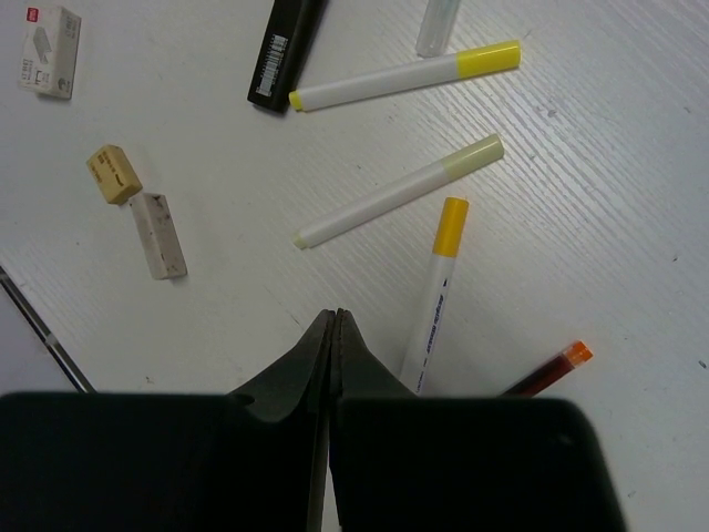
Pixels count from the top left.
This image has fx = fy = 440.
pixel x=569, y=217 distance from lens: 21.4 centimeters
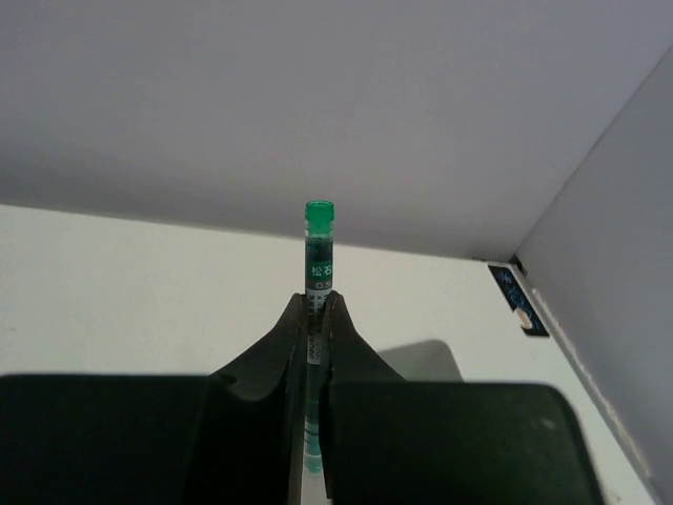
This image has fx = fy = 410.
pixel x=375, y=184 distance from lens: 47.6 centimeters
